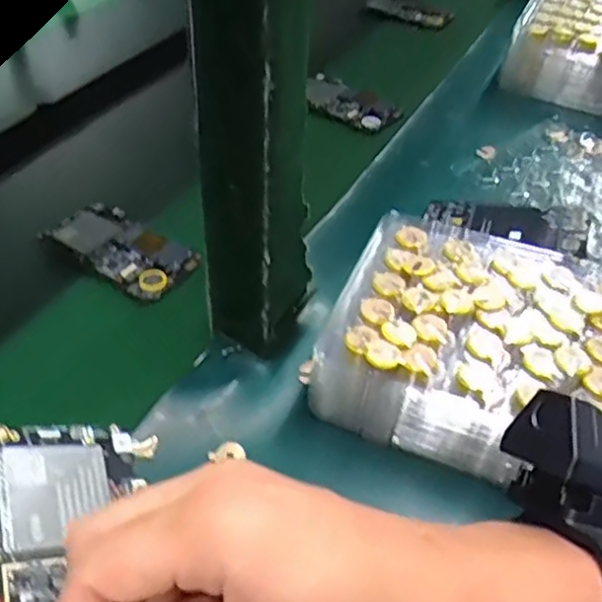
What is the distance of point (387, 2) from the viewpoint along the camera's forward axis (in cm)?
92.4

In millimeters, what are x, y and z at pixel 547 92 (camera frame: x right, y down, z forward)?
(272, -231, 746)

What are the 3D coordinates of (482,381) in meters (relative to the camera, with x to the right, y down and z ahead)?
(0.096, 0.042, 0.354)

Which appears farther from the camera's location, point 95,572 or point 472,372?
point 472,372

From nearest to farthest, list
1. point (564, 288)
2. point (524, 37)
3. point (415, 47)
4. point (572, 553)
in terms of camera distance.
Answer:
point (572, 553), point (564, 288), point (524, 37), point (415, 47)

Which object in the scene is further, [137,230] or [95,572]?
[137,230]

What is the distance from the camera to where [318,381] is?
38.4cm

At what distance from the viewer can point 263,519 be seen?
190 millimetres

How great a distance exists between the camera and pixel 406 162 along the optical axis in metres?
0.611

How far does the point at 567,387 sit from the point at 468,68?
50.6cm

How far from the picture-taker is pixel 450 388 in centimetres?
35.4

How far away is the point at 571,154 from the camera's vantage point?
0.611m

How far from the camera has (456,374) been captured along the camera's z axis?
1.172 feet

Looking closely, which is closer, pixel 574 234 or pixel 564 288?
pixel 564 288

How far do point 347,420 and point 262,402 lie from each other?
0.182ft

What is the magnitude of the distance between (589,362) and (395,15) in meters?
0.690

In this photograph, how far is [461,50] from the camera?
0.856m

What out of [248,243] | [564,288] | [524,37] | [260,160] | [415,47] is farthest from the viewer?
[415,47]

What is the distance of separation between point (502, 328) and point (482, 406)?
5.7 cm

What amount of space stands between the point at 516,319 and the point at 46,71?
90.3 cm

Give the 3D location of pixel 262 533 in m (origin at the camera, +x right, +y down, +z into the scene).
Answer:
(-0.011, 0.065, 0.187)

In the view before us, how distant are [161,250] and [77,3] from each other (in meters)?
0.629

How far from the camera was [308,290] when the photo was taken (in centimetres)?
41.8
